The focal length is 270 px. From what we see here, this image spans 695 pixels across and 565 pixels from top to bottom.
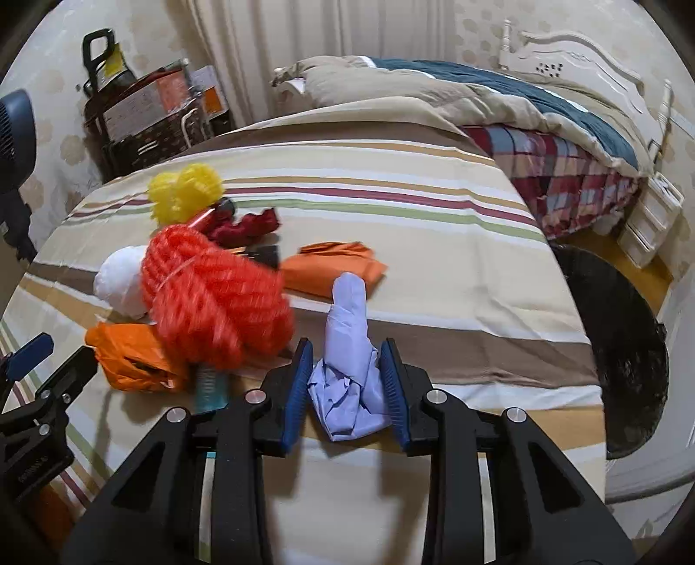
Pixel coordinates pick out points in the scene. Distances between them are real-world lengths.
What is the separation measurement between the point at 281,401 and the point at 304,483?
0.158 feet

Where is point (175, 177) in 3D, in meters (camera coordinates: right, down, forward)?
(-0.148, -0.089, 0.183)

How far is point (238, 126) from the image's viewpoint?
154.9 centimetres

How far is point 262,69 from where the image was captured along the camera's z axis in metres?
1.335

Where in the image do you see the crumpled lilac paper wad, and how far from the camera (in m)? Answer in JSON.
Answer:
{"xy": [350, 348], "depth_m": 0.106}

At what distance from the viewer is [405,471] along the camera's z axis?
3.49 inches

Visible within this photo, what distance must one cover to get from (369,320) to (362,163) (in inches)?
7.09

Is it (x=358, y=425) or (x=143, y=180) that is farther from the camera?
(x=143, y=180)

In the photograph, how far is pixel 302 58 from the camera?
4.470 feet

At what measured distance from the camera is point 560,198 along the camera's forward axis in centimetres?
58.7

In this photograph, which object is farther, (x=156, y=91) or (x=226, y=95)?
(x=226, y=95)

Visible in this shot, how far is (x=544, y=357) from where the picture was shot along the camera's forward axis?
11.1 centimetres

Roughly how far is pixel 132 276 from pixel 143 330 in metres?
0.051

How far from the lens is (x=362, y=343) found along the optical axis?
0.108 m

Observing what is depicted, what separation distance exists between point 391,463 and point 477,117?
0.511 meters

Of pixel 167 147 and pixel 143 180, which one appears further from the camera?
pixel 167 147

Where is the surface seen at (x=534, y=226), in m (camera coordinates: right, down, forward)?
(0.156, -0.045, 0.182)

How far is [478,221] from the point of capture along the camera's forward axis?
185 mm
